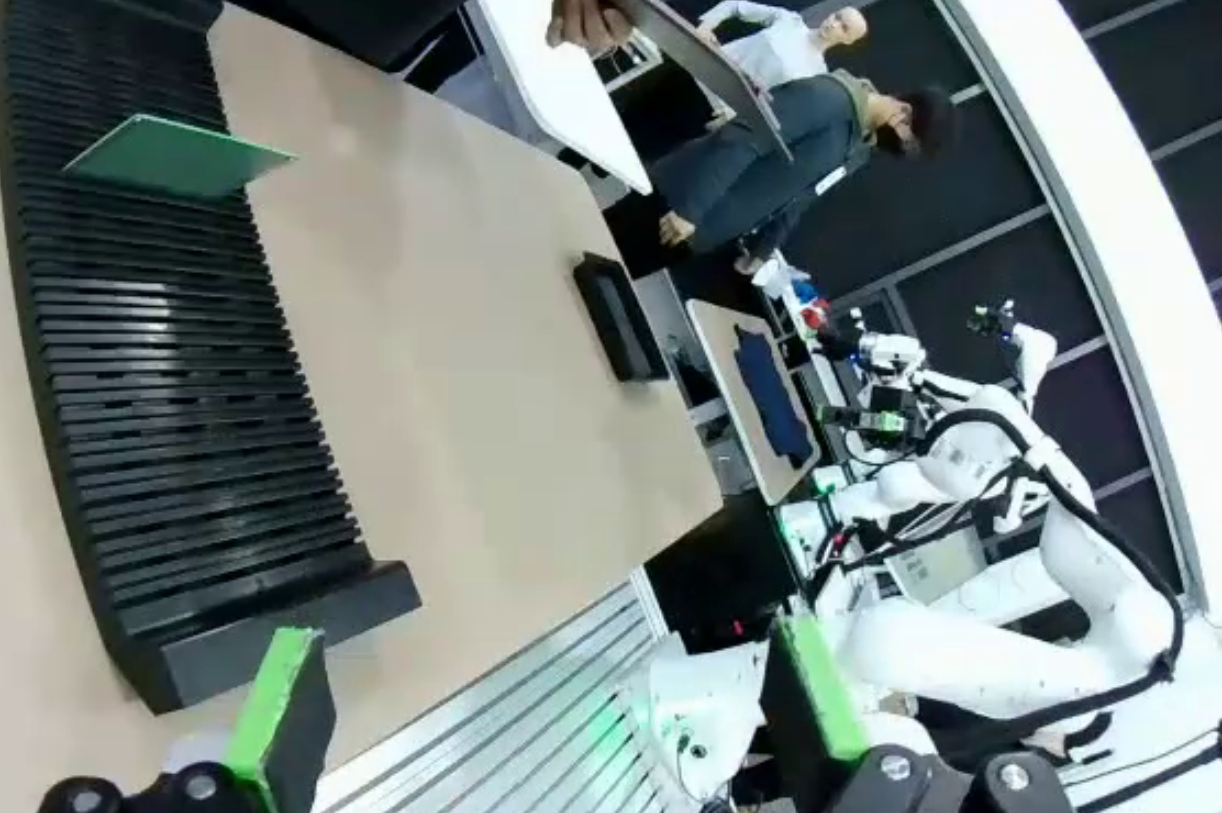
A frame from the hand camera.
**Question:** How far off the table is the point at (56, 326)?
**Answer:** about 1.8 cm

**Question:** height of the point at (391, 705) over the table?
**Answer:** about 0.0 cm

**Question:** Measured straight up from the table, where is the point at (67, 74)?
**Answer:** about 2.0 cm

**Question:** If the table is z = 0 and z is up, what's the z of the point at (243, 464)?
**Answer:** about 2.2 cm

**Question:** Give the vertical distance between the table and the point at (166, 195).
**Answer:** about 2.0 cm

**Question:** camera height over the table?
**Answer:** about 32.9 cm

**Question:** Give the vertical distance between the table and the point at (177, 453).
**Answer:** about 2.1 cm

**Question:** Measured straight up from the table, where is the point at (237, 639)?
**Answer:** about 4.1 cm

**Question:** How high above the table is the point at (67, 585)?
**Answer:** about 0.0 cm

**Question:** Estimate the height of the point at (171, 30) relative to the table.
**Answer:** about 2.1 cm

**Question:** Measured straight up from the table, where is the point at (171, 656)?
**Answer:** about 4.2 cm

